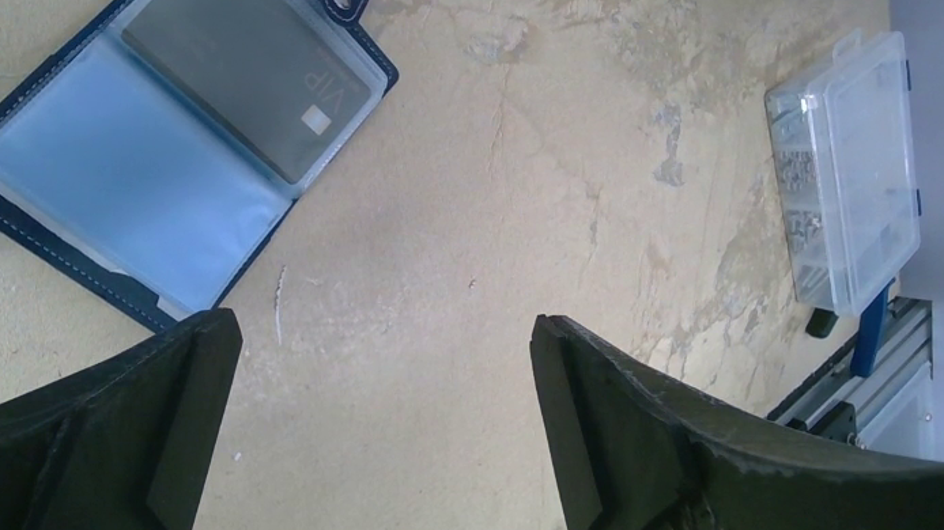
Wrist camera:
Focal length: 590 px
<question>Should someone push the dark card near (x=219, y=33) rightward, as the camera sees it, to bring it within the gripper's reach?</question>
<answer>yes</answer>
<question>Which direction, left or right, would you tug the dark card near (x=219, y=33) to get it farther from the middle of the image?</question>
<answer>left</answer>
